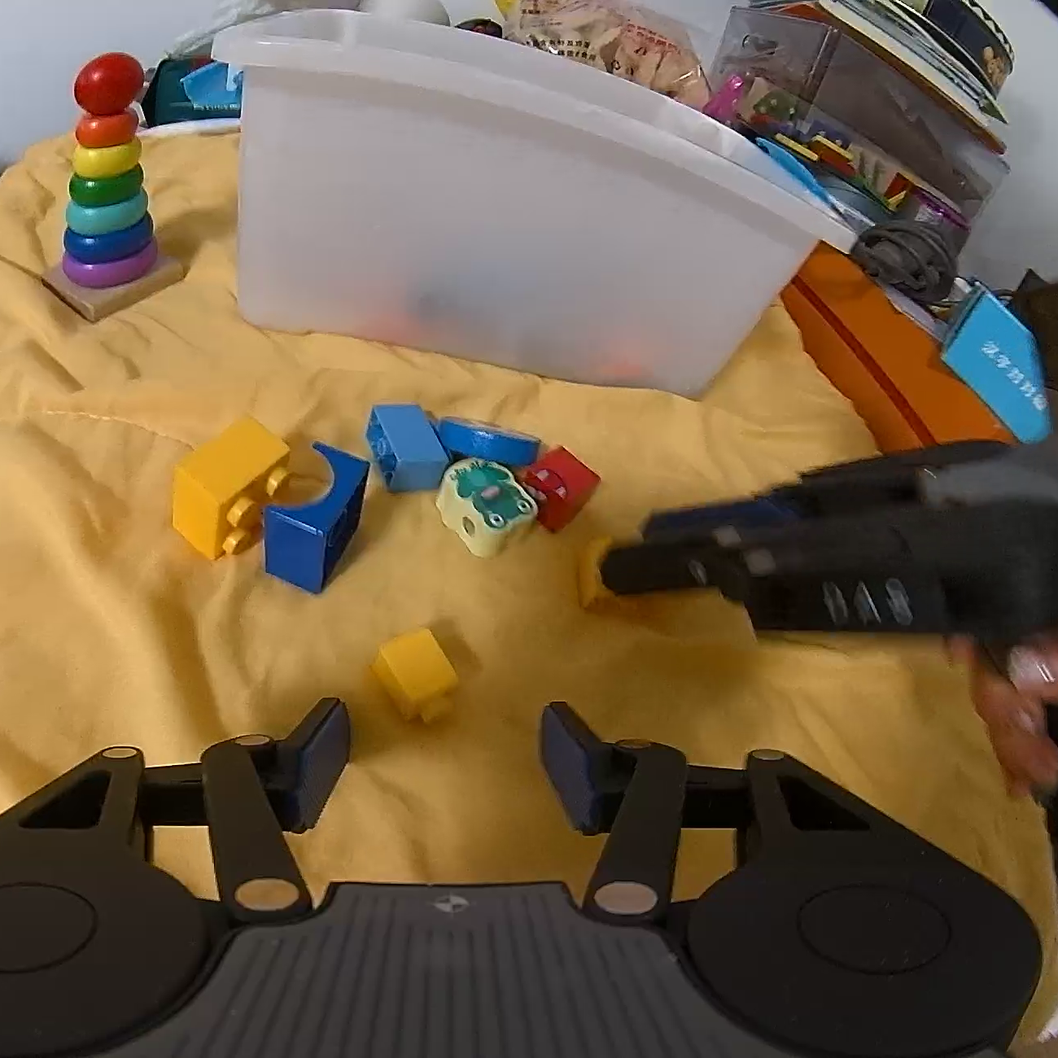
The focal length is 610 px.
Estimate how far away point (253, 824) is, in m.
0.07
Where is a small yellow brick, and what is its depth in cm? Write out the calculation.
Location: (411, 666)
Edges: (393, 638), (441, 714)
Apparent span = sqrt((441 - 393)**2 + (714 - 638)**2) = 90 px
True span ~ 2.4 cm
Depth = focal length * true span / apparent span = 610 * 2.4 / 90 = 16.3 cm
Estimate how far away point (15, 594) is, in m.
0.14
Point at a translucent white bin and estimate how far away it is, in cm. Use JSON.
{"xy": [474, 196], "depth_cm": 19.4}
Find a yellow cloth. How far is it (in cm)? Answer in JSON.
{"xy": [4, 608], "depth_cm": 14.2}
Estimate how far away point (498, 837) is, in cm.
14.9
